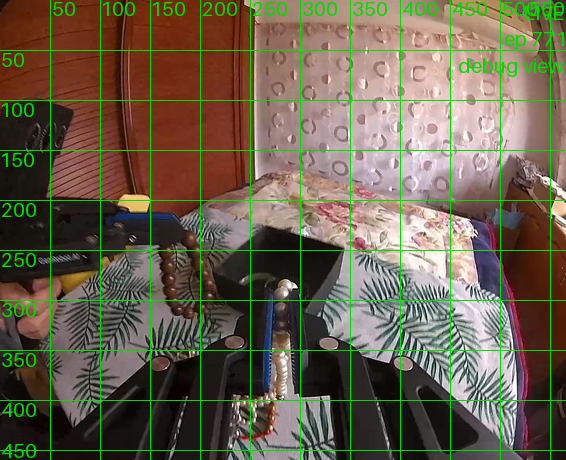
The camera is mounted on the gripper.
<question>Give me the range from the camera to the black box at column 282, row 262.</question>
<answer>36.8 cm</answer>
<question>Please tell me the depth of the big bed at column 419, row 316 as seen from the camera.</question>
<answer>27.4 cm</answer>
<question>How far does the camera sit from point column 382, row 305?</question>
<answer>29.8 cm</answer>
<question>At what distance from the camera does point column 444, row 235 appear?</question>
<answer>100.1 cm</answer>
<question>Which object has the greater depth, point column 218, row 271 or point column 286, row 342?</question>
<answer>point column 218, row 271</answer>
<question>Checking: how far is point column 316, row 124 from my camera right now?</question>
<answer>202.2 cm</answer>
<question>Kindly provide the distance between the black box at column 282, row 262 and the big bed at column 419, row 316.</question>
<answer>22.0 cm</answer>
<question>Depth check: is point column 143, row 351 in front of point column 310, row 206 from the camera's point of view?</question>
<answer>yes</answer>
